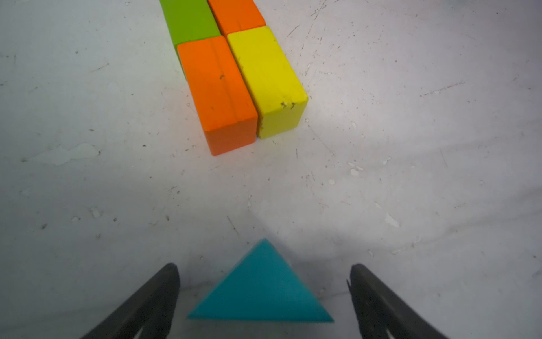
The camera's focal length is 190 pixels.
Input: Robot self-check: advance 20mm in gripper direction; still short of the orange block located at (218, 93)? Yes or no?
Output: yes
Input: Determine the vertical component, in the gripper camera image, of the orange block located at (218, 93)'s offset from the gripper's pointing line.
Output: Roughly 74mm up.
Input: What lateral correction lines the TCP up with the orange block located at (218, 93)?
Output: Close to 26mm to the left.
